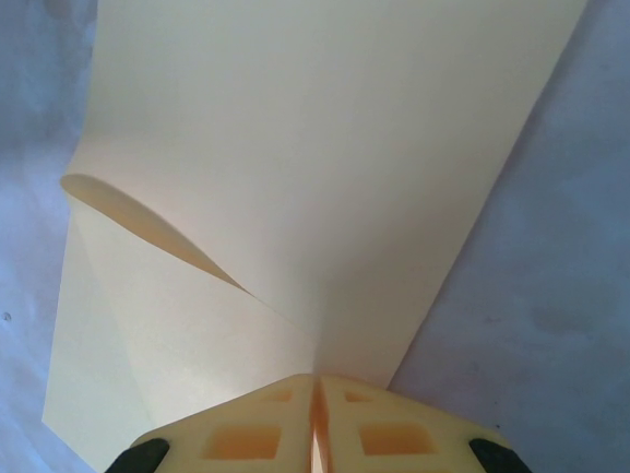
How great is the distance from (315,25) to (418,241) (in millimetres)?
43

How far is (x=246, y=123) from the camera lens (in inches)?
3.43

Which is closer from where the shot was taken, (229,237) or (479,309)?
(479,309)

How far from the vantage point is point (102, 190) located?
4.35 inches

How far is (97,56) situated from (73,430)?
11.8 cm

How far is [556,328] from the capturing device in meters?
0.070

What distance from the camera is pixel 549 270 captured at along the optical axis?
0.224 ft

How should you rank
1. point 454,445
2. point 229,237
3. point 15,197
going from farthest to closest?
point 15,197 → point 229,237 → point 454,445

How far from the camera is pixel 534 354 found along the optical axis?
7.2 cm

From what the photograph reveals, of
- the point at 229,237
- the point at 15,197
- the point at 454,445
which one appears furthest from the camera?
the point at 15,197

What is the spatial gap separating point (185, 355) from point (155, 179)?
45mm

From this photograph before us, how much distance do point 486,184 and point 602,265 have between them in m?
0.021

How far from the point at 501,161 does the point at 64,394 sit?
14.7 cm

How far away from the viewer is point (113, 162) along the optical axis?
4.19 inches

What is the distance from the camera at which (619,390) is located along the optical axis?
6.7cm

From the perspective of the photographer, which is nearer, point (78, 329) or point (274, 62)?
point (274, 62)

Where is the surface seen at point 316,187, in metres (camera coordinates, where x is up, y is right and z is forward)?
(0.010, 0.000, 0.083)

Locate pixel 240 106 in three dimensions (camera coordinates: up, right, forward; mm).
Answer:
(26, -15, 87)

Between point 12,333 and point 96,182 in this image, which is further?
point 12,333

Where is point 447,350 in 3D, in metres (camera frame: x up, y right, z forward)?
(-0.021, 0.024, 0.079)

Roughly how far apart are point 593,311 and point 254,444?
0.059 m

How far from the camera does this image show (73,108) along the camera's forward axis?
0.109m

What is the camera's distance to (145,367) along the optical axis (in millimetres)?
118
